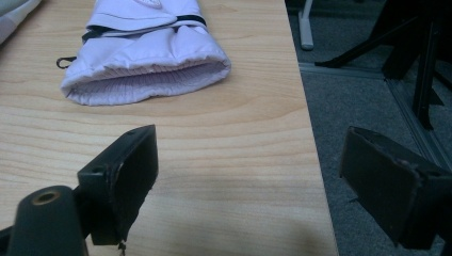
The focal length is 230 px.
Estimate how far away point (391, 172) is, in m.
0.070
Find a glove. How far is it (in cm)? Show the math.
Position in the image: (151, 54)
Edge pixels: (78, 52), (224, 52)
Span in pixels = 224 - 78 = 146 px
True span: about 10.8 cm
Distance = focal length * true span / span in pixels = 230 * 10.8 / 146 = 17.0 cm
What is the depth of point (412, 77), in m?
1.239
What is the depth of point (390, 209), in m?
0.070
